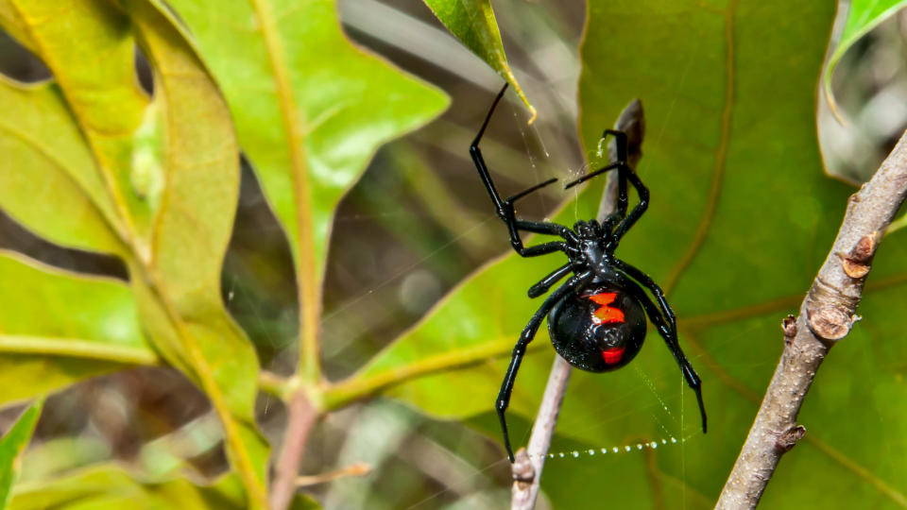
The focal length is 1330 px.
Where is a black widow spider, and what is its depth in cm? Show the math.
Position in the image: (591, 288)
Endpoints: (506, 87), (702, 430)
Size in pixels = √((702 − 506)² + (430 − 87)²) = 395 px
Real size ≈ 3.7 cm
Depth = focal length × real size ÷ size in pixels = 1330 × 3.7 ÷ 395 = 12.5 cm
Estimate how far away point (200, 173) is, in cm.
11.9
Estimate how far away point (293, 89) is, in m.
0.126
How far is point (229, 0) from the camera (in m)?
0.121
